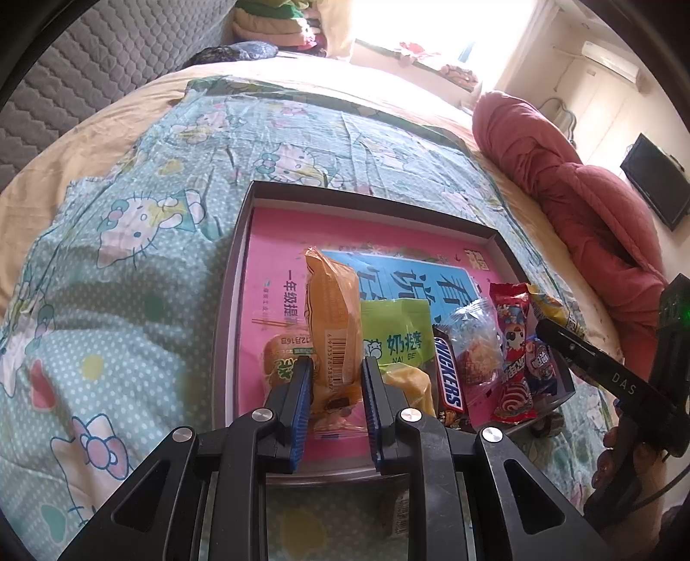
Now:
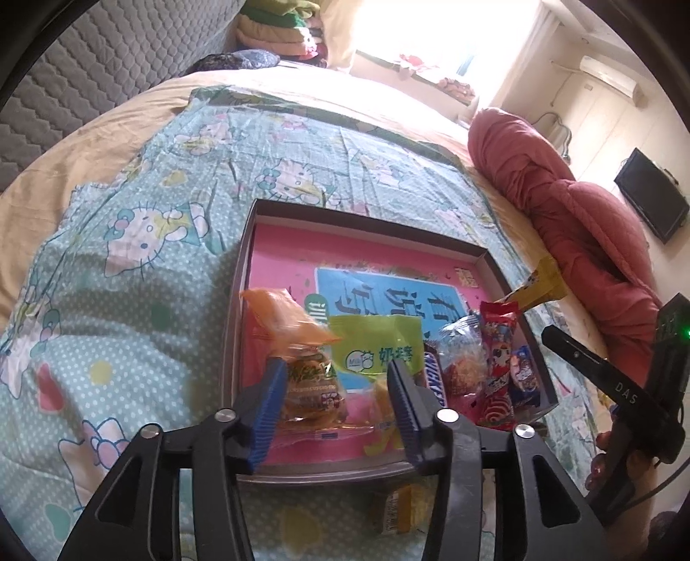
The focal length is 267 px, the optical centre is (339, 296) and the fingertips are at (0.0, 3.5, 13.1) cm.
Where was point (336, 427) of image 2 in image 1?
[339, 423]
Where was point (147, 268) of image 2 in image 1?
[140, 257]
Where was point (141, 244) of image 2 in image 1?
[134, 233]
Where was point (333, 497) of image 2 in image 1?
[338, 498]
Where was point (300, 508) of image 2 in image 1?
[303, 509]
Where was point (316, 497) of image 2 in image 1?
[321, 498]
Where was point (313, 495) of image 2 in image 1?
[317, 496]
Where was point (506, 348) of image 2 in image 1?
[519, 331]
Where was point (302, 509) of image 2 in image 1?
[305, 511]
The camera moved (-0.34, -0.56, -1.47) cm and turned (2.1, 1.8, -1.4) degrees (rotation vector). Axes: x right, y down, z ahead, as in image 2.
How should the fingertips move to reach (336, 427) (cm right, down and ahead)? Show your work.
Same point in image 1: (339, 423)
Lens distortion: small
With the camera's turn undone = (339, 423) rotated by (-2.1, -1.8, 1.4) degrees = (327, 435)
Parallax in x = 327 - 336 = -9 px, too small to triangulate
Depth by eye ≈ 14.0 cm
Right of the camera ≈ -0.2 cm
Down from the camera ≈ 7.6 cm
From the fingertips = (right, down, depth) - fingertips = (-0.2, 7.6, 14.0) - (0.0, 3.5, 13.1) = (-0.2, 4.1, 0.9) cm
If I closed now, would that point be between the fingertips? no
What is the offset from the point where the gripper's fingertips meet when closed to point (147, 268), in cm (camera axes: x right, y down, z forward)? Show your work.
Same point in image 1: (140, 257)
Lens distortion: too large to triangulate
Depth by eye ≈ 16.8 cm
Right of the camera ≈ -15.0 cm
Down from the camera ≈ -2.1 cm
From the fingertips = (right, down, depth) - fingertips = (-15.0, -2.1, 16.8) - (0.0, 3.5, 13.1) = (-15.0, -5.6, 3.7) cm
If I closed now, would that point be between the fingertips? no
